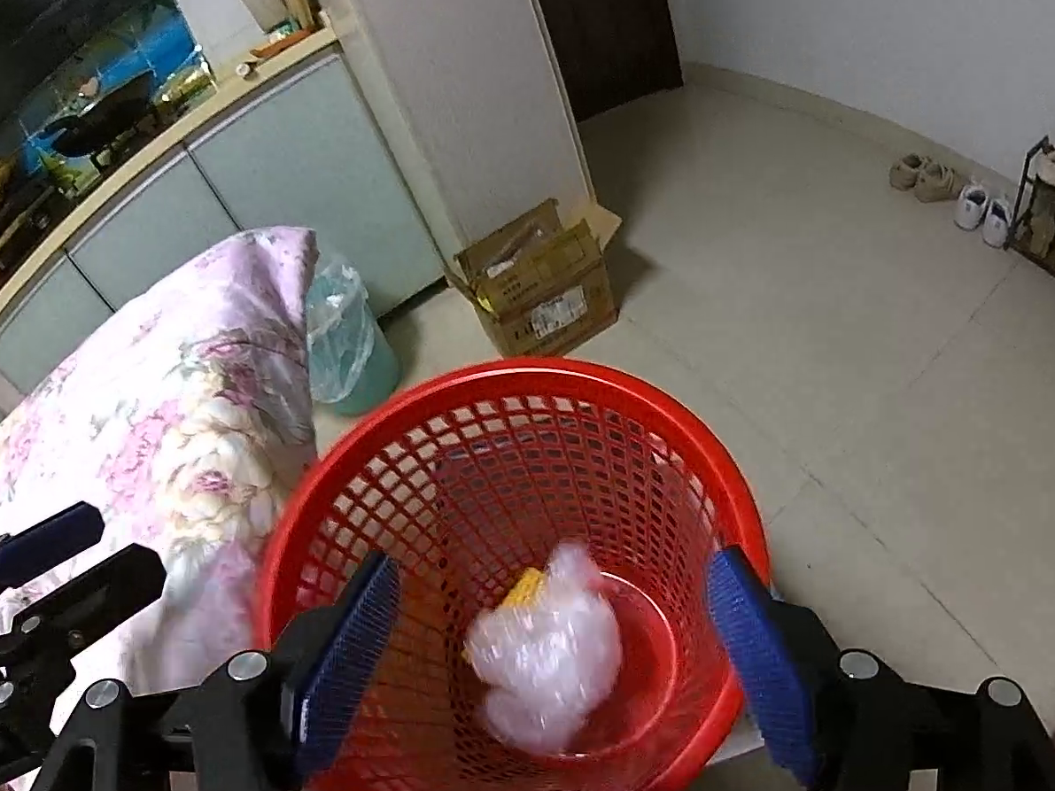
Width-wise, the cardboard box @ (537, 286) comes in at 281 millimetres.
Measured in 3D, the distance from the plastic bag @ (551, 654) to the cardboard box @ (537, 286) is 847 millimetres.
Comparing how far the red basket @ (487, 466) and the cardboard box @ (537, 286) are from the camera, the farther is the cardboard box.
